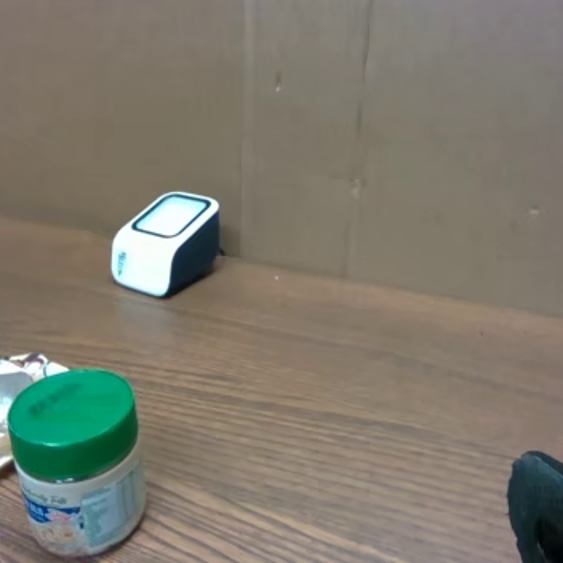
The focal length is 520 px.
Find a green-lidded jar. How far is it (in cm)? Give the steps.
Location: (72, 423)
Opposite edges: (17, 473), (139, 452)
Apparent size = √((139 − 17)² + (473 − 452)²) = 124 px
Actual size ≈ 6.1 cm
Distance = focal length × actual size / apparent size = 520 × 6.1 / 124 = 25.6 cm
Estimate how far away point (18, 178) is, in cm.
85.3
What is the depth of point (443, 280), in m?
0.60
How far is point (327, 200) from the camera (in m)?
0.63
